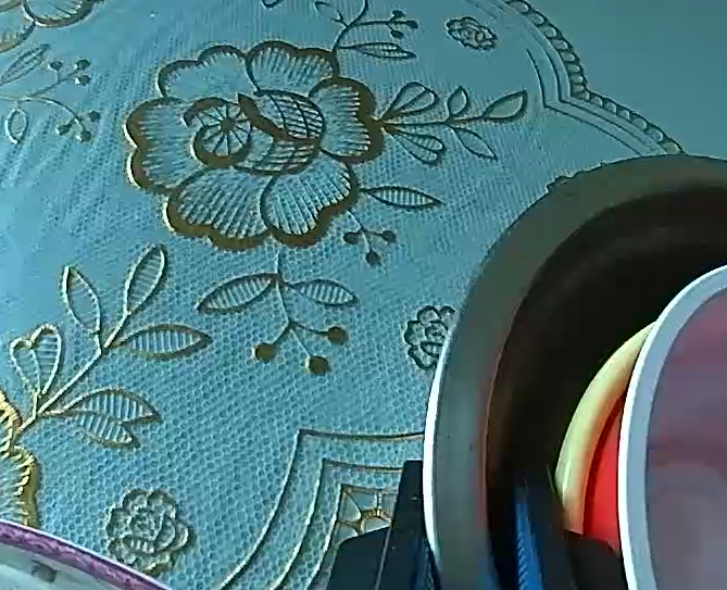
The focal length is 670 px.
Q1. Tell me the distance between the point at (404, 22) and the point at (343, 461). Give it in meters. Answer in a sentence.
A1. The point at (404, 22) and the point at (343, 461) sit about 0.178 meters from each other.

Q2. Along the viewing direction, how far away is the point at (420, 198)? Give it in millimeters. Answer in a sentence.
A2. The point at (420, 198) lies at roughly 207 millimeters from the camera.

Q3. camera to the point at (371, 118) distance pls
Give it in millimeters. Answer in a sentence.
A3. In this image, the depth of the point at (371, 118) is roughly 222 millimeters.

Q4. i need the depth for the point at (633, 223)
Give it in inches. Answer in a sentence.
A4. Measured from the camera, the point at (633, 223) is 5.3 inches away.

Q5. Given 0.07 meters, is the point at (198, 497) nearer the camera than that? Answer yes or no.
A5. no

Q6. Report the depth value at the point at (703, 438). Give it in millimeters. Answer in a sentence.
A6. The camera sees the point at (703, 438) at a depth of 140 millimeters.

